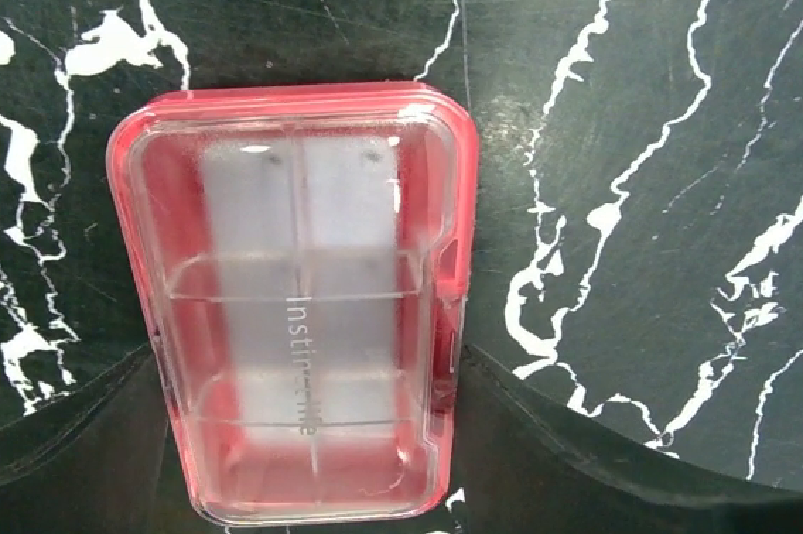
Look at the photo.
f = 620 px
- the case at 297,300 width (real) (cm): 7.1
